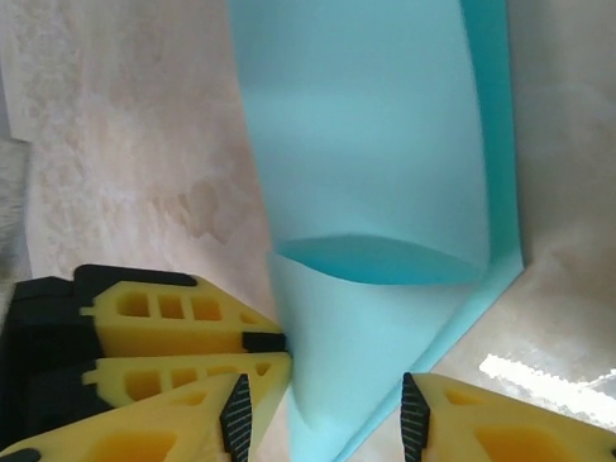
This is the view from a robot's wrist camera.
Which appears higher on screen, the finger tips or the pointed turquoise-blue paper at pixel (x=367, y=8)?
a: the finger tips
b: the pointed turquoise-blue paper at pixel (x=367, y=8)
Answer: b
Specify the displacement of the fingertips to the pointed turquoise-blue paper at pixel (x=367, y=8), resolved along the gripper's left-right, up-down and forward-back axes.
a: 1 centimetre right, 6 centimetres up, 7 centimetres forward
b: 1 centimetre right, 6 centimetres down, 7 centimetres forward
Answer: a
